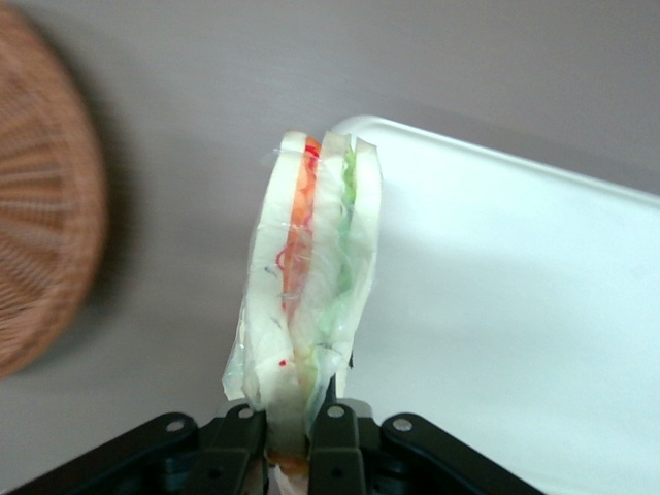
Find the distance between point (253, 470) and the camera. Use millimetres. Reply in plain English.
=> Its depth is about 94 millimetres.
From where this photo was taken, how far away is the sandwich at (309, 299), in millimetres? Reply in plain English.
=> Close to 126 millimetres.
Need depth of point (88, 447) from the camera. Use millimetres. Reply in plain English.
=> Looks like 344 millimetres.
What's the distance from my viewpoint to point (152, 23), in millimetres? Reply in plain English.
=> That's 277 millimetres.
